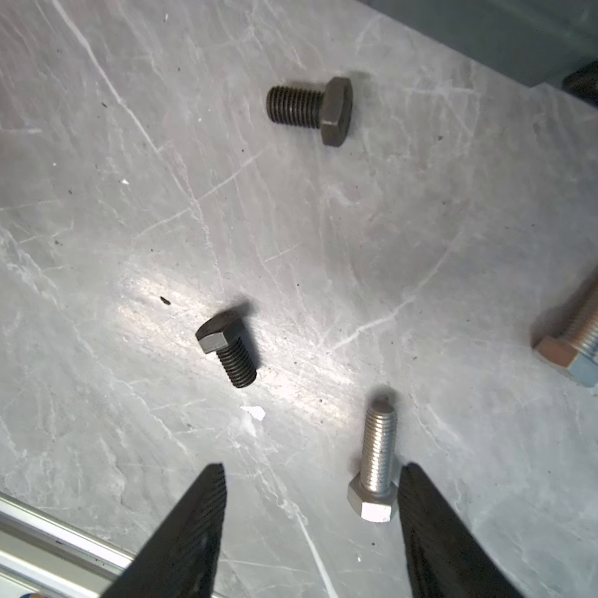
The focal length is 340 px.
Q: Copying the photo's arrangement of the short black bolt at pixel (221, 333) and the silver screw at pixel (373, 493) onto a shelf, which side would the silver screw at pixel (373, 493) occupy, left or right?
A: Right.
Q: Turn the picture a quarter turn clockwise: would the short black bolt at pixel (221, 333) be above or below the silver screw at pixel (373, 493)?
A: Above.
